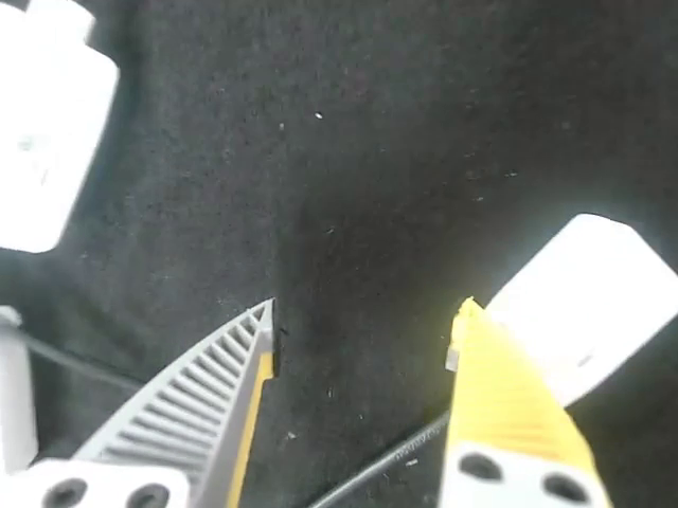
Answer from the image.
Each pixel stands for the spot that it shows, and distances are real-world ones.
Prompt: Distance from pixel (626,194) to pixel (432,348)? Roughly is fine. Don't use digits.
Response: seven centimetres

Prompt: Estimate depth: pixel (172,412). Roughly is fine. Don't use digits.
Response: nine centimetres

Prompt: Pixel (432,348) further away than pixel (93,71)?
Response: yes

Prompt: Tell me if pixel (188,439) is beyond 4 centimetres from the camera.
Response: yes

